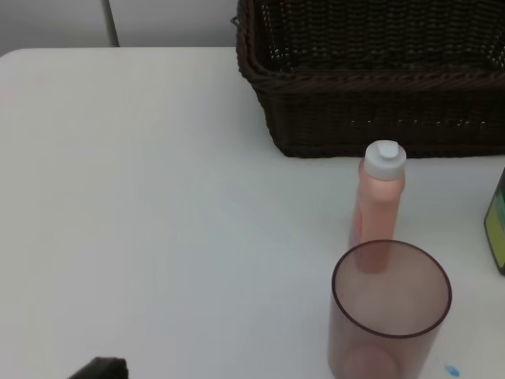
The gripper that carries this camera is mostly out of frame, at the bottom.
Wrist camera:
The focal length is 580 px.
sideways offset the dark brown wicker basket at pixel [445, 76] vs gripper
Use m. Estimate: 0.115 m right.
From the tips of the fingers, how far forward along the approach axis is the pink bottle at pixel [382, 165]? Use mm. 270 mm along the approach axis.
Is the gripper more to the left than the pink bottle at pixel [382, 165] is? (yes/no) yes
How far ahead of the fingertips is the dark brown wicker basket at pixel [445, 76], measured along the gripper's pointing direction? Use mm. 391 mm forward.
